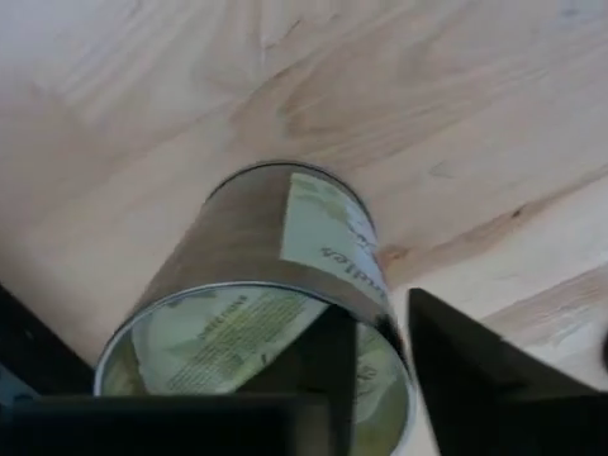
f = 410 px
<question>What's the depth to the point at (294, 95)?</question>
<answer>159 mm</answer>
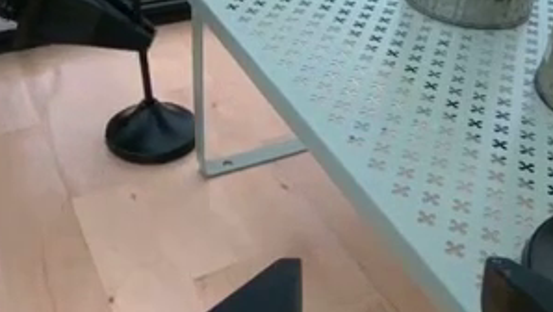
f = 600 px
<question>What's the depth to the black candle stick holder seen at (145, 119)?</question>
<answer>447 mm</answer>
